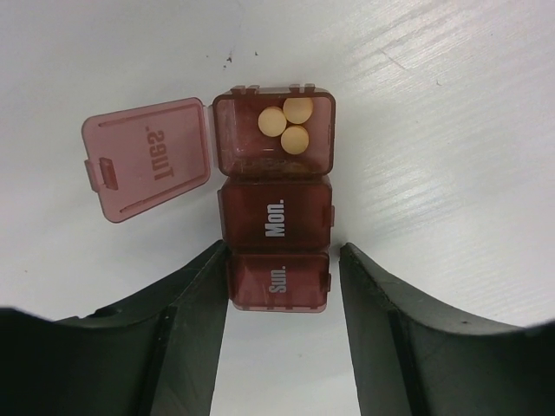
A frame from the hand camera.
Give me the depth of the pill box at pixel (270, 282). 12.9 centimeters
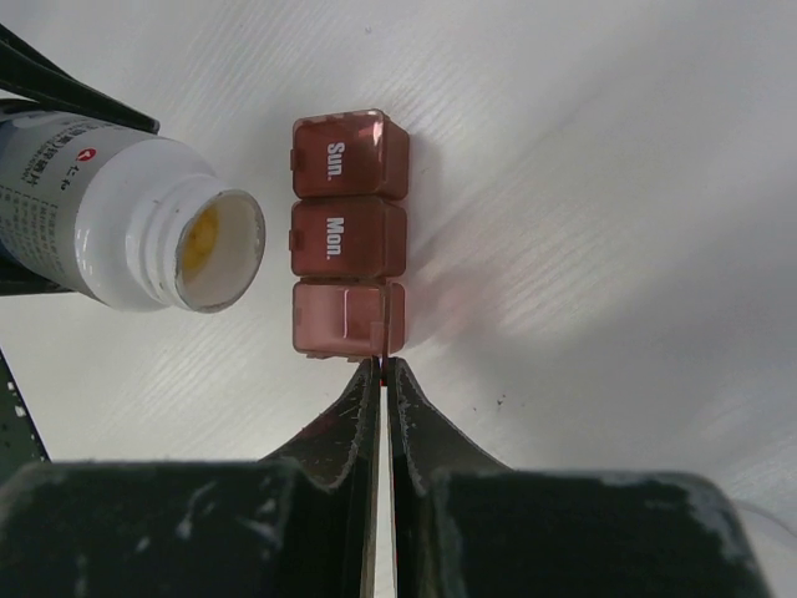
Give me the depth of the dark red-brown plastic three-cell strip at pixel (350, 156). 16.6 centimeters
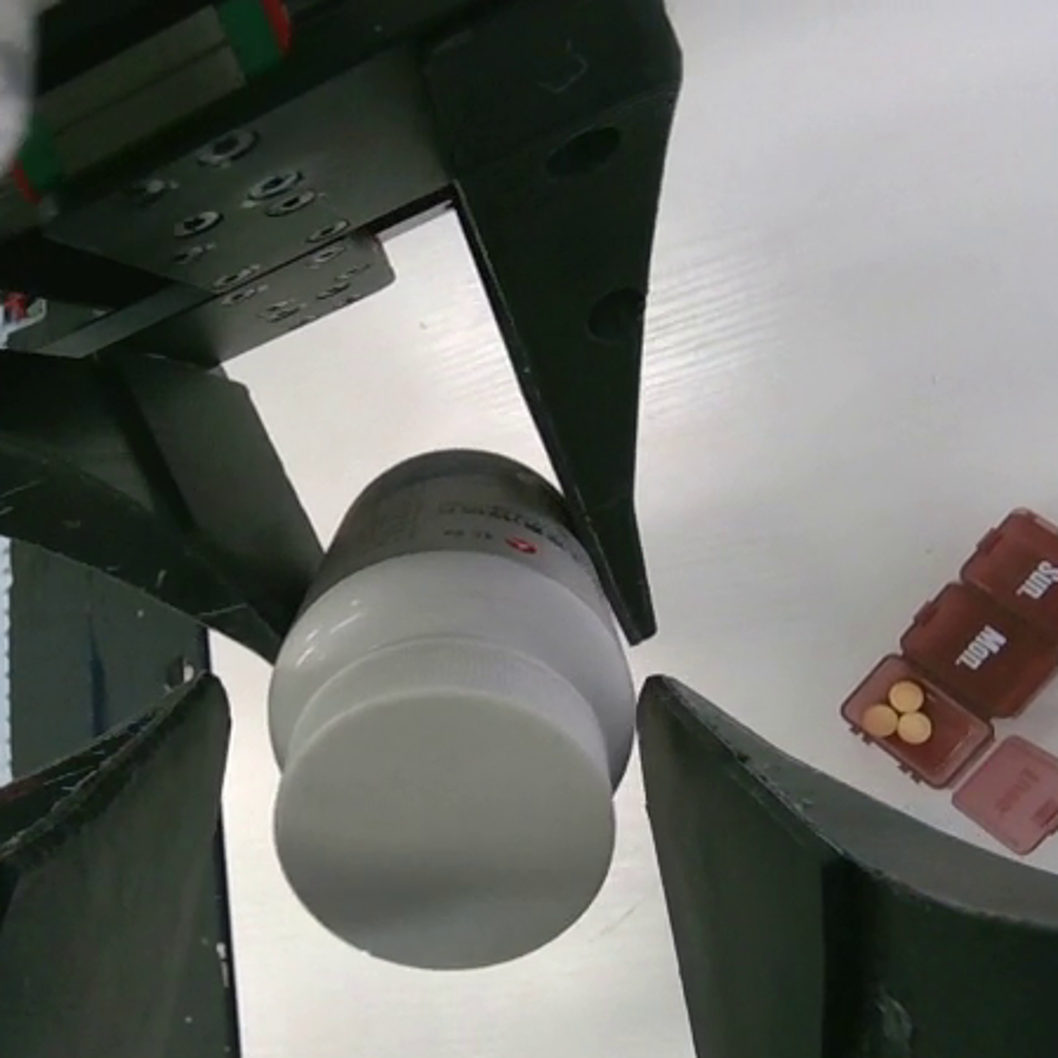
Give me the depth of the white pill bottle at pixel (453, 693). 9.8 centimeters
